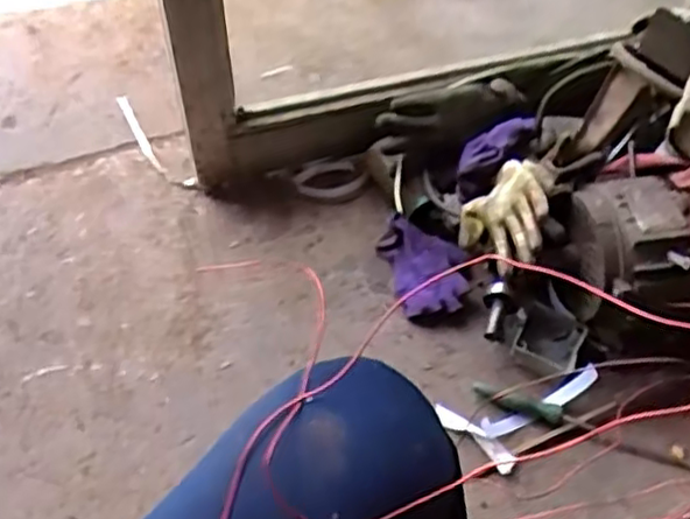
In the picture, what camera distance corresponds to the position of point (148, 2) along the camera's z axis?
45.63 inches

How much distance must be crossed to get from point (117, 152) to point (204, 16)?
30.7 cm

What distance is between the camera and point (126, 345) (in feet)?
2.97

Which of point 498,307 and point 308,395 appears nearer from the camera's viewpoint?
point 308,395

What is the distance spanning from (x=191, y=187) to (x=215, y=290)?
0.15m

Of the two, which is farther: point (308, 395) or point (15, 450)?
point (15, 450)

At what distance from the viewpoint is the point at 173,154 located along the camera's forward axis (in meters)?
1.04

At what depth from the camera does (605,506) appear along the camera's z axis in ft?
2.73

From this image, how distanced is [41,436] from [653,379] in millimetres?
683

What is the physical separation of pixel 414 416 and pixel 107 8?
38.87 inches

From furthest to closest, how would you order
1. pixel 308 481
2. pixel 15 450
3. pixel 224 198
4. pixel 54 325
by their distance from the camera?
pixel 224 198, pixel 54 325, pixel 15 450, pixel 308 481

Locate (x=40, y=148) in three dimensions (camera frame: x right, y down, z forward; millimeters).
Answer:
(-438, -159, 1104)

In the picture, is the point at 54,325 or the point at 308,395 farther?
the point at 54,325

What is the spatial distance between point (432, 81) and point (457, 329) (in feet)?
1.05

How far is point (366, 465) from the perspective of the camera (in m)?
0.34

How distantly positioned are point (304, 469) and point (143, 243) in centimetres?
70.1

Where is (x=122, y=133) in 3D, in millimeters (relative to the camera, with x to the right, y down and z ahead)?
(-303, -172, 1048)

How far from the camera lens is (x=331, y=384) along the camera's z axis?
353 mm

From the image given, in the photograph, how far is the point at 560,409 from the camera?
0.85 m

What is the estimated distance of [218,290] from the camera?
934 millimetres

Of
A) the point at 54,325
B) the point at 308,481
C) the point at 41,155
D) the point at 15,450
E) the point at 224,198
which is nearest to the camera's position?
the point at 308,481

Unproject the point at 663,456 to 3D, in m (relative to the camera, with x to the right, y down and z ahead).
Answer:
(0.347, 0.215, 0.830)

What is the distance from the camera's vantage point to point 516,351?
885mm
